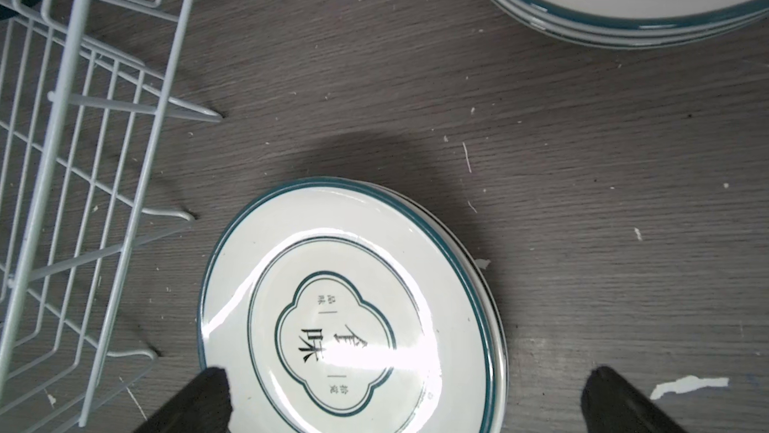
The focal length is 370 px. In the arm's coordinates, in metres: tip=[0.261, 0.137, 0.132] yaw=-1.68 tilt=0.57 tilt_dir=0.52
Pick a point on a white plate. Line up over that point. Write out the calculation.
White plate: at (350, 329)
Spot straight below the gripper: (479, 287)
Gap right in the picture ~ -0.069 m
Gap up in the picture ~ -0.029 m
Picture right, in the arm's axes = (cos(yaw), sin(yaw)) = (cos(-1.68), sin(-1.68)) = (-0.109, -0.994)
Picture up, in the arm's axes = (-sin(yaw), cos(yaw)) = (0.994, -0.109)
Move = gap right * picture right + gap up * picture up = -0.069 * (-0.109, -0.994) + (-0.029) * (0.994, -0.109) = (-0.021, 0.072) m
Target = tip + move = (0.261, 0.137) + (-0.021, 0.072) = (0.240, 0.209) m
Distance to move = sqrt((-0.021)**2 + 0.072**2) = 0.075 m
Lined up before moving (within 0.02 m)? 0.075 >= 0.02, so no
